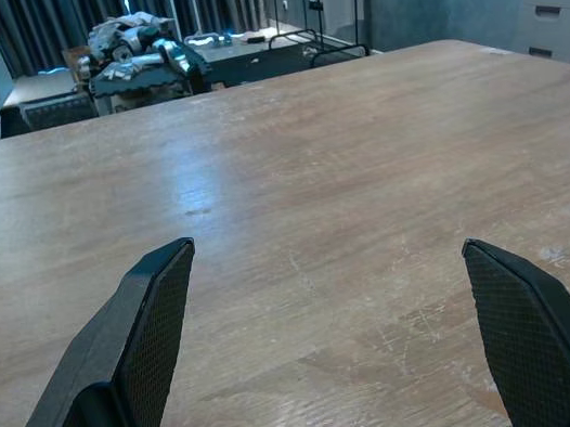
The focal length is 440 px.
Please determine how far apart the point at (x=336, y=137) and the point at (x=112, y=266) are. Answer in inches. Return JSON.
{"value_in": 11.4}
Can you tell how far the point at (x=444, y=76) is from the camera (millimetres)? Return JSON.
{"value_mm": 663}
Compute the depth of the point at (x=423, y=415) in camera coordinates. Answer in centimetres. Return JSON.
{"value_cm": 21.6}
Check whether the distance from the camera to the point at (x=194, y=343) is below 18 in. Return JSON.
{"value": true}
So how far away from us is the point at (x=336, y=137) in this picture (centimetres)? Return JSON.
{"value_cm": 51.1}
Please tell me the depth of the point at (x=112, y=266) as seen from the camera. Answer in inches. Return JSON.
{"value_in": 13.4}
